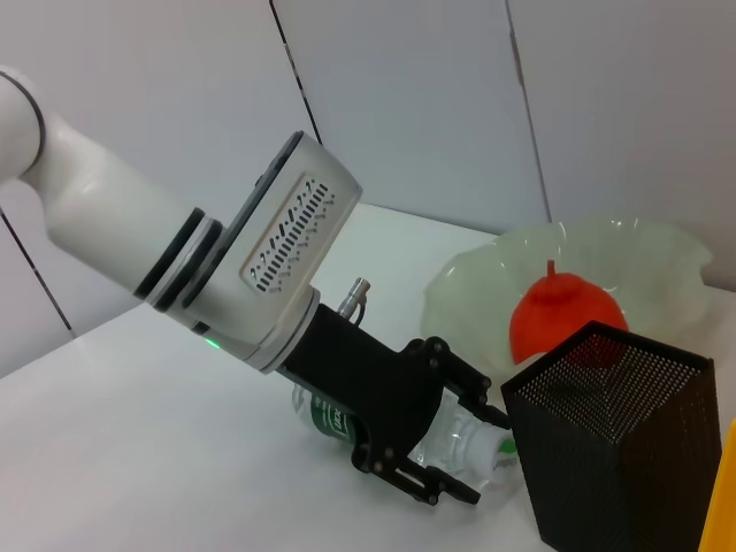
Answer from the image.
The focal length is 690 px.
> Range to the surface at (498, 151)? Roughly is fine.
About 0.70 metres
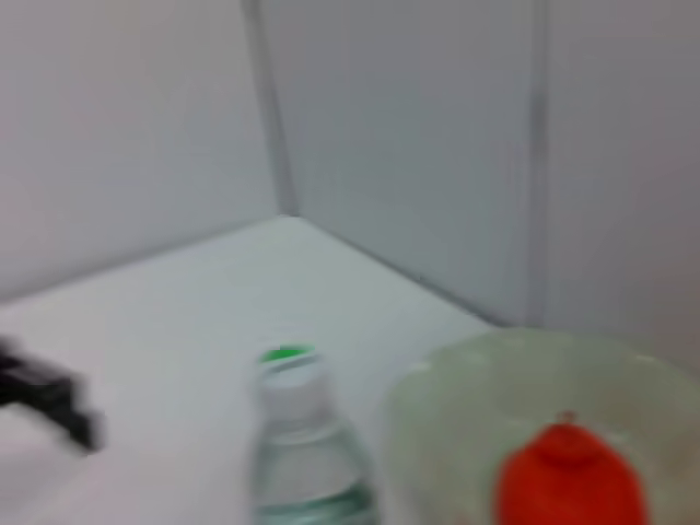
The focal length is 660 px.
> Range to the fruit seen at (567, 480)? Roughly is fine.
About 0.36 metres
